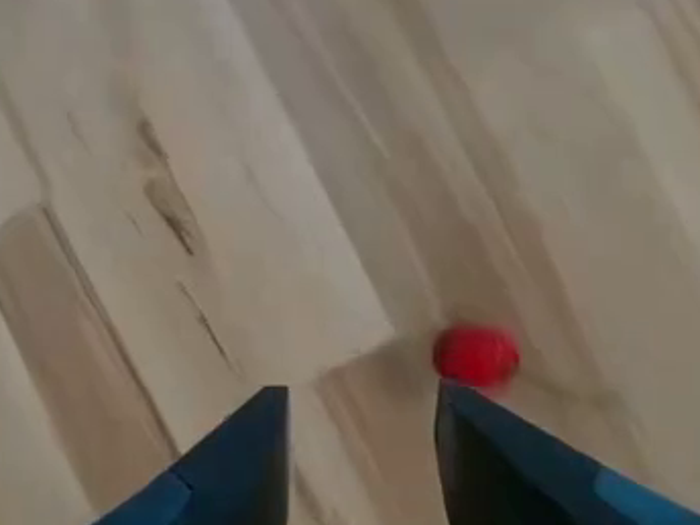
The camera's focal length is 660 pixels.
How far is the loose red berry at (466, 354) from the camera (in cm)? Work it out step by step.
Actual size ≈ 2.7 cm
Edges: (432, 349), (520, 362)
Size in pixels = √((520 - 432)² + (362 - 349)²) = 89 px
Distance = focal length × actual size / size in pixels = 660 × 2.7 / 89 = 20.0 cm
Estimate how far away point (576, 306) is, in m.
0.195
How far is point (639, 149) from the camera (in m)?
0.188
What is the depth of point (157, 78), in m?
0.226
